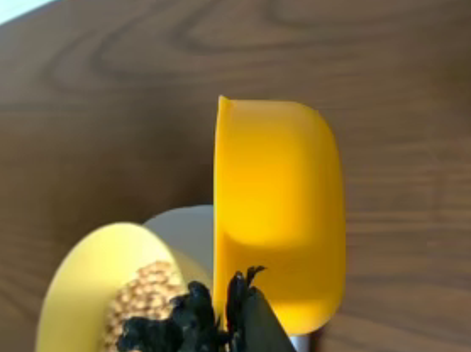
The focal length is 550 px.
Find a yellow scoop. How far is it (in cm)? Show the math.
Position in the image: (280, 205)
Edges: (216, 216), (343, 216)
Apparent size = 343 - 216 = 127 px
True size ≈ 2.9 cm
Depth = focal length · true size / apparent size = 550 · 2.9 / 127 = 12.6 cm
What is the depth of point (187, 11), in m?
0.473
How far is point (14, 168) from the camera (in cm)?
57.6
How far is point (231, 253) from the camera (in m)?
0.115
